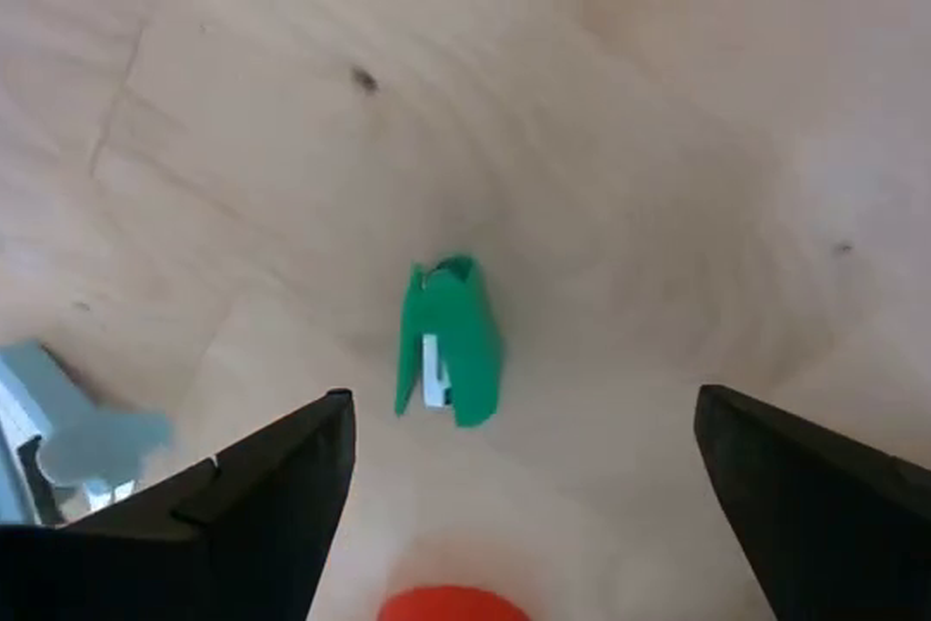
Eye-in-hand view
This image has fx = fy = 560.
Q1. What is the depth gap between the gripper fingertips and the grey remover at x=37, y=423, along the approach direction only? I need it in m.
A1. 0.031 m forward.

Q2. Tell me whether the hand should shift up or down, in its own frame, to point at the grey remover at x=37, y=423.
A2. It's down in the gripper's frame.

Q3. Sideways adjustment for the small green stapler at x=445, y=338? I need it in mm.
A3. Probably 16 mm to the left.

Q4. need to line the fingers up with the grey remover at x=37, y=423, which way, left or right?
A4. I'd say left.

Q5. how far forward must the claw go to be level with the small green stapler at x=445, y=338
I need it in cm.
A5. It's 1.9 cm.

